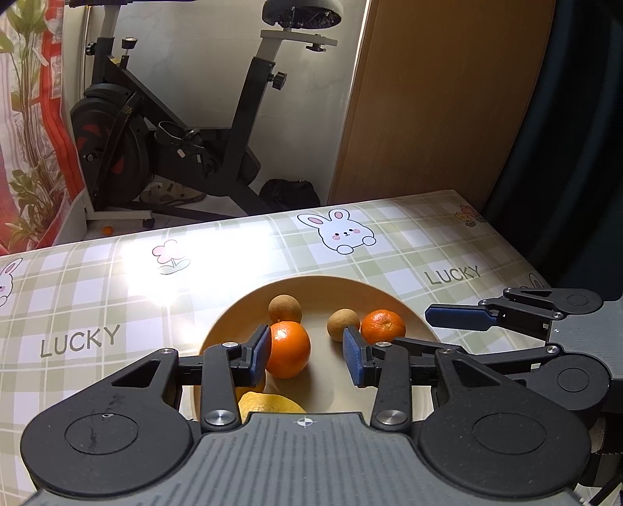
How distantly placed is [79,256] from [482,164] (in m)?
0.63

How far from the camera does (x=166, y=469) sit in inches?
1.63

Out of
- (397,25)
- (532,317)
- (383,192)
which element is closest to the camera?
(532,317)

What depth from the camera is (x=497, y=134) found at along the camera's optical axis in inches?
15.41

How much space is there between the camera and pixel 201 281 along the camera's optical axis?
261 mm

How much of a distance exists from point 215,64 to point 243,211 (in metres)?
0.60

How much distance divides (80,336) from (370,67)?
0.49m

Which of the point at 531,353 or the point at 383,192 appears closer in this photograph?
the point at 531,353

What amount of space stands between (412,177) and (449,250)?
0.20m

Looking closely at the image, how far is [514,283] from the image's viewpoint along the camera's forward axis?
0.32 m

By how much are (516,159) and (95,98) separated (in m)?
1.17

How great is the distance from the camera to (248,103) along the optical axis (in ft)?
2.29

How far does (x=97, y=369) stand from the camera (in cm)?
17.8

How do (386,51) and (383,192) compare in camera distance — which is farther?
(383,192)

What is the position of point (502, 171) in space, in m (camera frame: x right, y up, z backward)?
(0.368, 0.172, -0.438)

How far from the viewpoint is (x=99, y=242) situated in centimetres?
28.2

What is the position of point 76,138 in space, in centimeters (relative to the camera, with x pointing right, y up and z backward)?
(-83.9, 45.5, -74.3)

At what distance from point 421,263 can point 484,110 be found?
30.7 cm

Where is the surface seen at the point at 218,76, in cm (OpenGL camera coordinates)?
(-33.5, 71.4, -91.4)

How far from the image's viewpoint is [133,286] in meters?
0.24

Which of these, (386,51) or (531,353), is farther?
(386,51)

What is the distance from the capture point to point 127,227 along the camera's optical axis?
3.153 feet

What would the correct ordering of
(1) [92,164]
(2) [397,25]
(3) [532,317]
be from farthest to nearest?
(1) [92,164], (2) [397,25], (3) [532,317]
